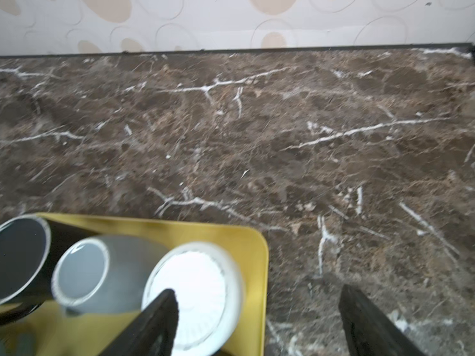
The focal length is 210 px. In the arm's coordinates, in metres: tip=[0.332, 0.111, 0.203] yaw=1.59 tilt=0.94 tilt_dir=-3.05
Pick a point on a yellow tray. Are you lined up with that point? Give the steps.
Yellow tray: at (72, 340)
Spot straight below the gripper: (274, 293)
Offset right in the picture ≈ -0.250 m
Offset up in the picture ≈ -0.046 m
Picture right, in the arm's axes = (cos(yaw), sin(yaw)) = (cos(1.59), sin(1.59)) = (-0.019, 1.000)
Picture up, in the arm's axes = (-sin(yaw), cos(yaw)) = (-1.000, -0.019)
Move = offset right × picture right + offset up × picture up = -0.250 × (-0.019, 1.000) + (-0.046) × (-1.000, -0.019) = (0.051, -0.249) m
Target = tip + move = (0.332, 0.111) + (0.051, -0.249) = (0.383, -0.138) m
Length of the move = √(0.051² + (-0.249)²) = 0.254 m
Lined up (within 0.02 m)? 0.254 ≥ 0.02, so no
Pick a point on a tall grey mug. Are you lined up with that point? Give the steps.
Tall grey mug: at (104, 268)
Spot straight below the gripper: (274, 293)
Offset right in the picture ≈ -0.148 m
Offset up in the picture ≈ 0.021 m
Picture right, in the arm's axes = (cos(yaw), sin(yaw)) = (cos(1.59), sin(1.59)) = (-0.019, 1.000)
Picture up, in the arm's axes = (-sin(yaw), cos(yaw)) = (-1.000, -0.019)
Move = offset right × picture right + offset up × picture up = -0.148 × (-0.019, 1.000) + 0.021 × (-1.000, -0.019) = (-0.018, -0.148) m
Target = tip + move = (0.332, 0.111) + (-0.018, -0.148) = (0.314, -0.037) m
Length of the move = √((-0.018)² + (-0.148)²) = 0.149 m
Lined up (within 0.02 m)? 0.149 ≥ 0.02, so no
